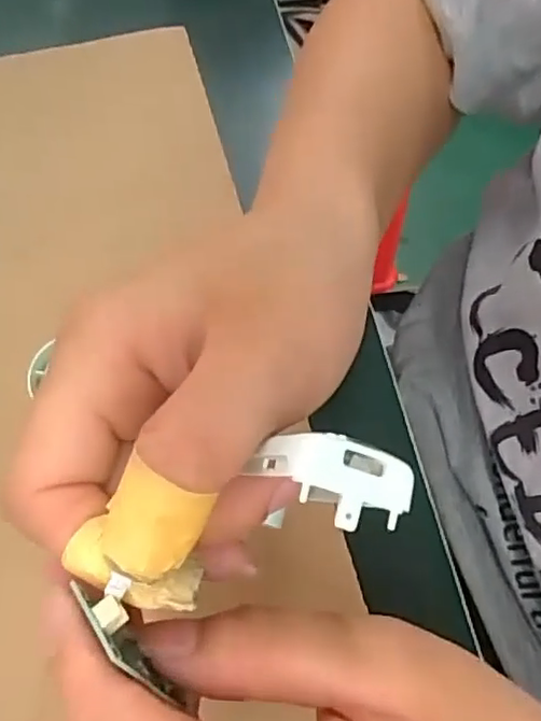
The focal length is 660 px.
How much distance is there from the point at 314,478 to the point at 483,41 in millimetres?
226

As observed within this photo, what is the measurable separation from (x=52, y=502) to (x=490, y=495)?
22.0 centimetres

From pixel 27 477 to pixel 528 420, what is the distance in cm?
18.8

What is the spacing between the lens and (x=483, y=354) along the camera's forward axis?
27.6cm

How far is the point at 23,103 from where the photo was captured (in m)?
0.335

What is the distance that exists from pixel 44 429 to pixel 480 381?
0.650 feet

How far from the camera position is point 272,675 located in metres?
0.136

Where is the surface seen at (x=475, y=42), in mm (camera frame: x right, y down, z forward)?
(81, -127, 271)

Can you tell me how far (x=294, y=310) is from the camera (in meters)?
0.143

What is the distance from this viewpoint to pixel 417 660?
145 mm

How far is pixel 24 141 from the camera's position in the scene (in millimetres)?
323

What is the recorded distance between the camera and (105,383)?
5.36 inches

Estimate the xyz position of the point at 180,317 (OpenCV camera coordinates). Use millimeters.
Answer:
(-20, -9, 140)

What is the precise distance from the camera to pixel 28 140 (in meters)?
0.326

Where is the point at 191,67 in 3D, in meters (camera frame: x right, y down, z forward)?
(-0.045, -0.161, 0.359)

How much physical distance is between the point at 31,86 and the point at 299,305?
27.2 centimetres

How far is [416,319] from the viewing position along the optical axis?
372mm
